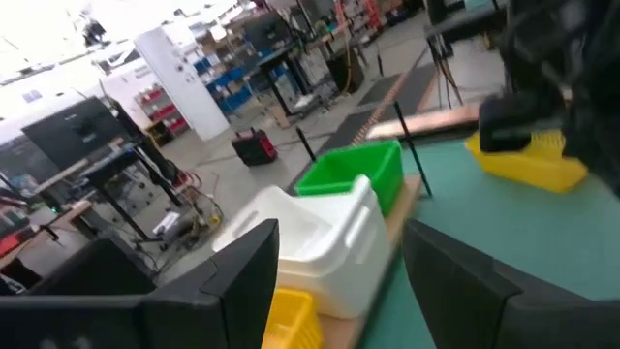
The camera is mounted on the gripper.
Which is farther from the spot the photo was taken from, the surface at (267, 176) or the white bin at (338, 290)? The surface at (267, 176) is more distant.
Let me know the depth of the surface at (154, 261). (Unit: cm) Somewhere near 291.7 cm.
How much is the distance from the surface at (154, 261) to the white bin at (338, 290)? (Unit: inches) The distance is about 120.6 in.
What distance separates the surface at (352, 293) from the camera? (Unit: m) It's 0.346 m away.
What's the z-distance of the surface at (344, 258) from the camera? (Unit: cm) The depth is 33.0 cm.
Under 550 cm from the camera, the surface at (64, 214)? Yes.
